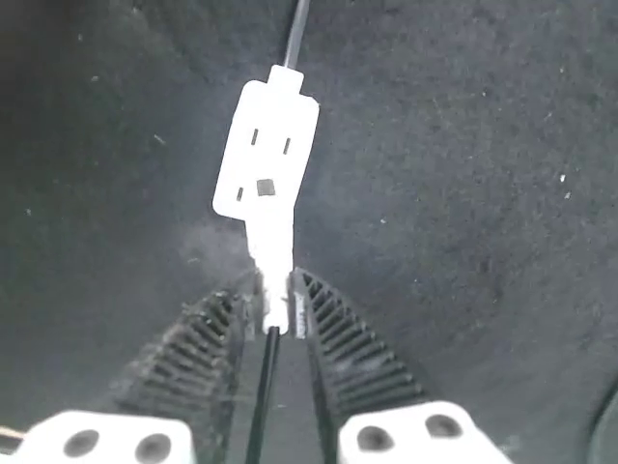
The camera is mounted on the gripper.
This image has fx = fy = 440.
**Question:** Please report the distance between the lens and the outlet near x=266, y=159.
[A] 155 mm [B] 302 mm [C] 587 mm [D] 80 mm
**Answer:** [A]

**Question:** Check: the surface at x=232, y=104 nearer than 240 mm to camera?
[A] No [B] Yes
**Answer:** [B]

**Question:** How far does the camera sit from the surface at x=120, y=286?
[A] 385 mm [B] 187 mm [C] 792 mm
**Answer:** [B]

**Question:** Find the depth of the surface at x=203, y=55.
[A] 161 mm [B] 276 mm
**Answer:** [A]

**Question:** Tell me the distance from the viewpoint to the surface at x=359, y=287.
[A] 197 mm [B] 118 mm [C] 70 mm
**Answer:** [A]

